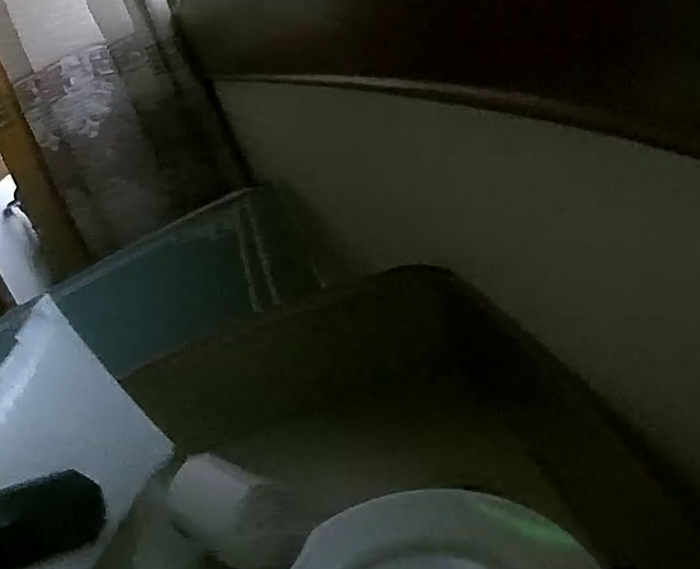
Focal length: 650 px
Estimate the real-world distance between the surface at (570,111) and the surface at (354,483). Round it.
19 cm
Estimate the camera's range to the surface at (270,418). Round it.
31 cm
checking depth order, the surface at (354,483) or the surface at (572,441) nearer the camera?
the surface at (572,441)
